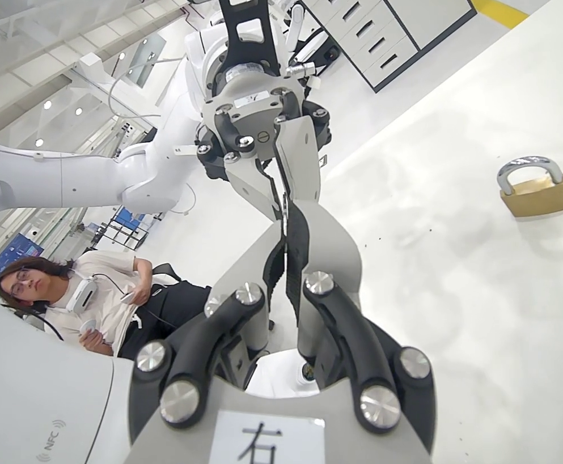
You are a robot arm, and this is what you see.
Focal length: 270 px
Input: What distance is the tabletop at pixel (498, 341) from the camera at? Tell me briefly.
Output: About 7.4 in from the camera.
Input: What distance is the brass padlock at pixel (540, 190) from the camera at? Tell me briefly.
Output: About 7.4 in from the camera.
Input: What distance is the point at (4, 370) from the camera at? Tell me briefly.
Output: About 9.9 in from the camera.
Input: What distance is the point at (63, 361) from the camera at? Tell me briefly.
Output: About 12.1 in from the camera.
Input: What distance is the point at (68, 46) from the camera at? Tell me briefly.
Output: About 146.6 in from the camera.
Input: What distance is the point at (343, 90) from the camera at? Tell me briefly.
Output: About 98.6 in from the camera.
Input: Camera-to-point at (386, 4) range? Tell me briefly.
Output: Somewhere near 61.5 in.
Input: Between the point at (309, 135) and the point at (451, 21), how much farther out is the latter? Tell me briefly.
Output: Roughly 57.2 in farther from the camera.
